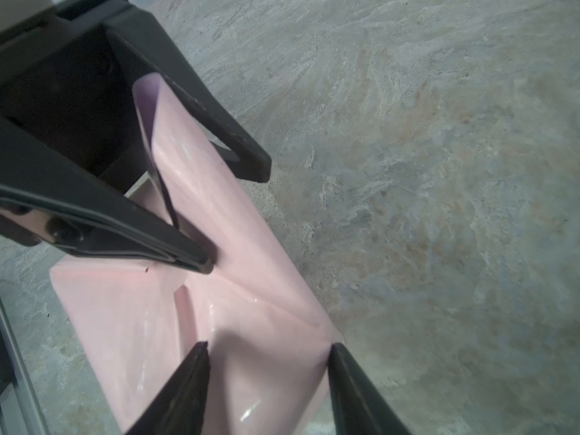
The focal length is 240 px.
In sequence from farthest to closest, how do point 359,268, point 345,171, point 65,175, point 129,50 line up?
1. point 345,171
2. point 359,268
3. point 129,50
4. point 65,175

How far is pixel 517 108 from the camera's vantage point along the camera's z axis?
0.228 meters

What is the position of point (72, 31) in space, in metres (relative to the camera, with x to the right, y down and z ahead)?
(-0.079, -0.063, 0.081)

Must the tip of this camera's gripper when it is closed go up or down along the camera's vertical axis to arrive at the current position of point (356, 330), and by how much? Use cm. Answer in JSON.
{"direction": "down", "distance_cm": 3.4}

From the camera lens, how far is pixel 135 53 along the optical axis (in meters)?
0.087

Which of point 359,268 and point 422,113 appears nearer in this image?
point 359,268

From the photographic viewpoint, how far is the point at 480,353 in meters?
0.179

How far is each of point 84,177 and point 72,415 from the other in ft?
1.025

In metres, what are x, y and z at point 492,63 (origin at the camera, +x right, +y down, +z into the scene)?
(0.189, -0.136, 0.248)

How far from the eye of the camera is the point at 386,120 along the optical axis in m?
0.256

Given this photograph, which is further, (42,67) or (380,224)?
(380,224)

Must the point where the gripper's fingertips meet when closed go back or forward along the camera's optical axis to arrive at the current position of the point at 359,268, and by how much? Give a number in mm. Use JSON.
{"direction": "forward", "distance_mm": 122}

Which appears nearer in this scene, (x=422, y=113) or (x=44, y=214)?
(x=44, y=214)

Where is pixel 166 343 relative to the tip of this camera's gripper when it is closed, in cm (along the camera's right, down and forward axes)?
(-4.1, -0.2, 0.3)

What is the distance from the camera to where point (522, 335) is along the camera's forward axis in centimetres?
17.8

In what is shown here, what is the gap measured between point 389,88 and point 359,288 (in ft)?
0.646

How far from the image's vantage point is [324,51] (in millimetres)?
309

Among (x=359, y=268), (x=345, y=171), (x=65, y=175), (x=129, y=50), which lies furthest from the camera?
(x=345, y=171)

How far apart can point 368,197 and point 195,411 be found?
0.209 m

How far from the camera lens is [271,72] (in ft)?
1.055

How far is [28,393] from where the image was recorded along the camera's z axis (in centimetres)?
25.6

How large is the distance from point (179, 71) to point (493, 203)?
0.238m

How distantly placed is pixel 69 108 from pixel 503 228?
276 millimetres

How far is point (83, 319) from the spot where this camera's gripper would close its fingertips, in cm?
9.7

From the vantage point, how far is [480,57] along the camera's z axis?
253 mm

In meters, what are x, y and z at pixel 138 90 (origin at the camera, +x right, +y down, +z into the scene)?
(-0.053, -0.042, 0.081)

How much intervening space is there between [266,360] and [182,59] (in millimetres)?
111
